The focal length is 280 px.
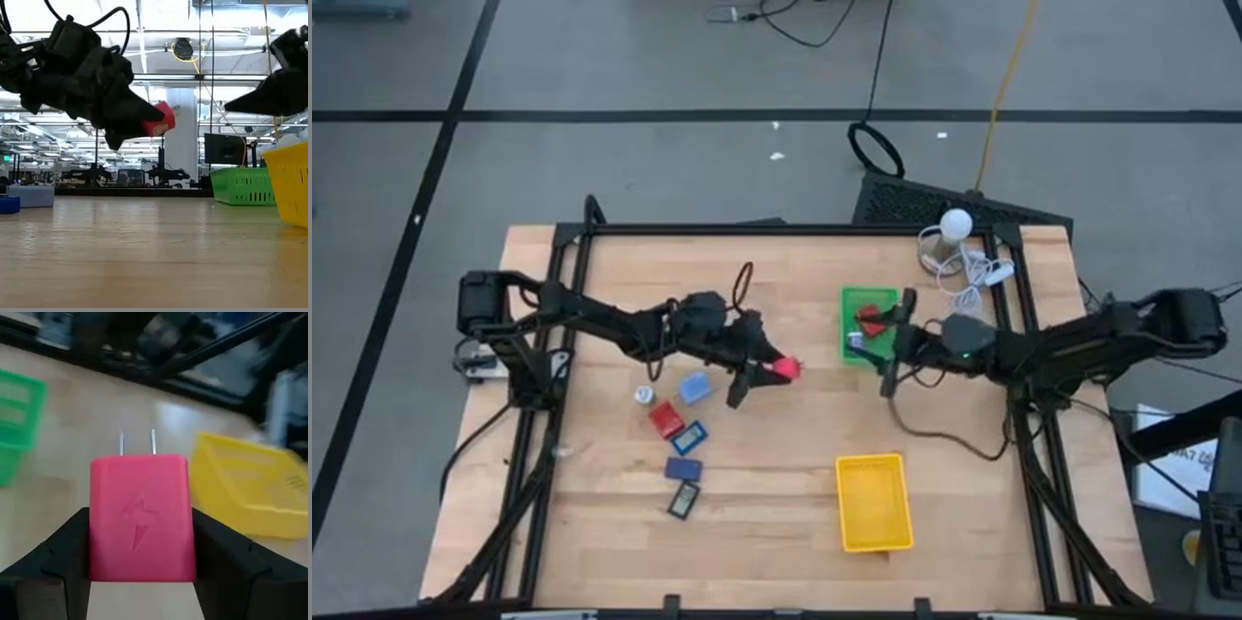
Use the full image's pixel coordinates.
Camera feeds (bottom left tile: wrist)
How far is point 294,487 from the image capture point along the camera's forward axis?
37.6 centimetres

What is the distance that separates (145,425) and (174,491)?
1.083 feet

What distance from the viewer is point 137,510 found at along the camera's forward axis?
0.278ft

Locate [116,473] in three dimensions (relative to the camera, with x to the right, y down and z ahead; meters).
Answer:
(-0.012, 0.002, 0.089)

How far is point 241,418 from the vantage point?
2.010 ft

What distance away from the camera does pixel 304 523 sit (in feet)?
1.027

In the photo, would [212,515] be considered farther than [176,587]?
Yes

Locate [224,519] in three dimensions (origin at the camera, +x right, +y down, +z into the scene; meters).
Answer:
(0.067, 0.052, 0.283)

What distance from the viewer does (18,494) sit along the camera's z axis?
0.736 feet

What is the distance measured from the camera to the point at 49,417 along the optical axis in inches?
12.82

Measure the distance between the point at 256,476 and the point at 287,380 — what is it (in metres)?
0.273

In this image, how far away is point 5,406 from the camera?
265mm

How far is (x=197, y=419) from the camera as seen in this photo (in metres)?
0.509

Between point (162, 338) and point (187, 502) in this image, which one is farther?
point (162, 338)

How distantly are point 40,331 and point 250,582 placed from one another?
52.7 cm

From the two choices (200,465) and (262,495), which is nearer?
(200,465)

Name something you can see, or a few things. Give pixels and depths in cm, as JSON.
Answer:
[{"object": "red plug adapter", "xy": [139, 517], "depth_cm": 8.4}]

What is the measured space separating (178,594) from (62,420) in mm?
233
